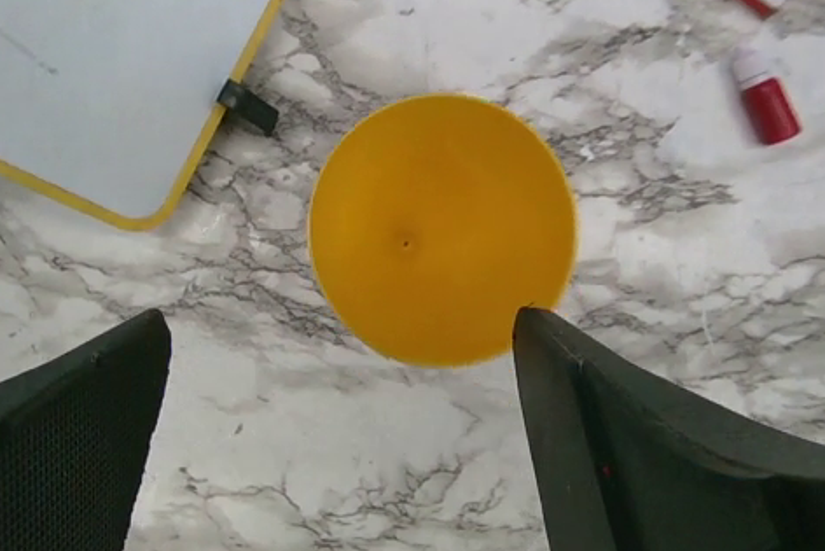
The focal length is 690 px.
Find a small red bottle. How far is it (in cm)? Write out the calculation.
Pixel: (766, 102)
Endpoints: (739, 47), (783, 140)
Size in the image = √((783 - 739)² + (140 - 47)²) = 103 px
Physical size ≈ 5.7 cm
Depth = focal length × physical size / size in the image = 690 × 5.7 / 103 = 38.2 cm
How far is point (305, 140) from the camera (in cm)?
36.9
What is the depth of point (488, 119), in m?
0.213
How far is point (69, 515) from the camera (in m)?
0.097
